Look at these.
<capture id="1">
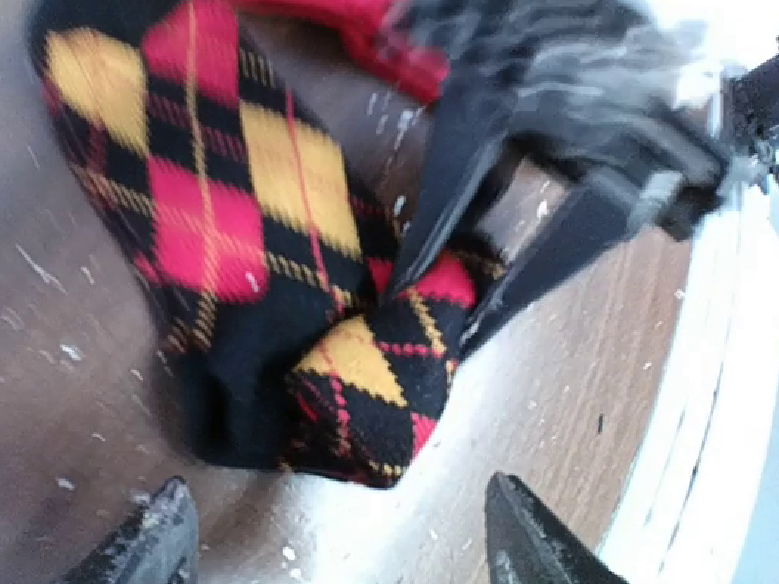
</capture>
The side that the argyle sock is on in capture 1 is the left.
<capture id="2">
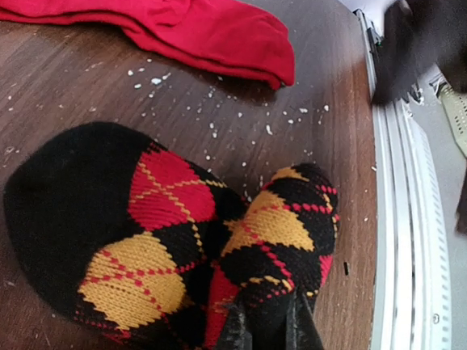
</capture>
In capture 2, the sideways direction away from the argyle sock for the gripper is right.
